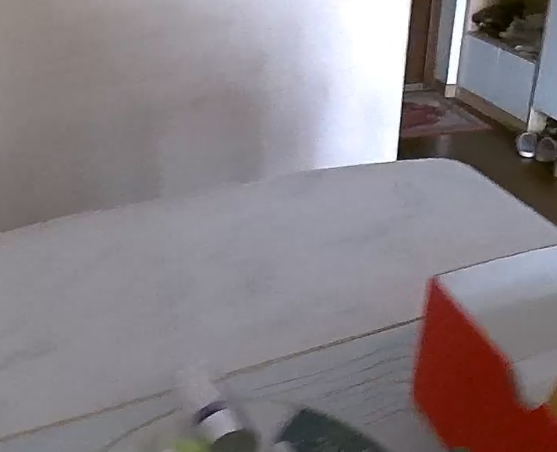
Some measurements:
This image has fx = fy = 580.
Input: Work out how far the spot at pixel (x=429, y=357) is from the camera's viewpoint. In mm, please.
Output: 360 mm
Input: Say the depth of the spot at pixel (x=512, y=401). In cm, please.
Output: 27.1 cm
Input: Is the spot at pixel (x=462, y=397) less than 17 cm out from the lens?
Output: no
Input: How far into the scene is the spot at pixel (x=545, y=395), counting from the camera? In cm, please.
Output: 39.9 cm
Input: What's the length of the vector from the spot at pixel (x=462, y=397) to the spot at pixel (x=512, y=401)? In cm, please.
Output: 5.4 cm
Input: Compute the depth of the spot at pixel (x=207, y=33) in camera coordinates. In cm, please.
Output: 119.3 cm
